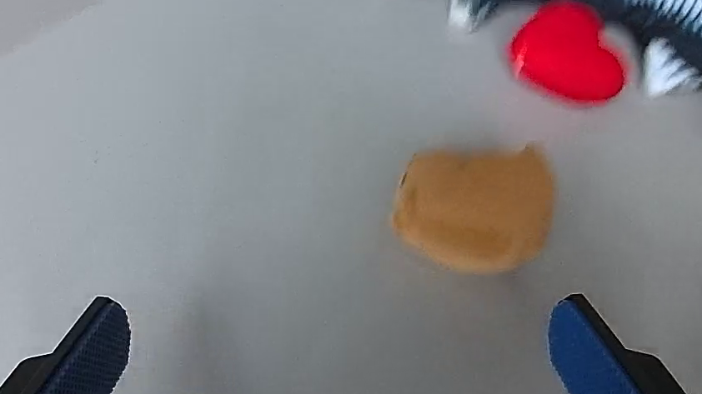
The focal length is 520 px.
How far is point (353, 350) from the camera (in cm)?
14.4
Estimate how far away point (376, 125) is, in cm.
19.7
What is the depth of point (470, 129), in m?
0.197
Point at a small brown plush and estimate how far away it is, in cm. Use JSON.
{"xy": [472, 210], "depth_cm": 13.9}
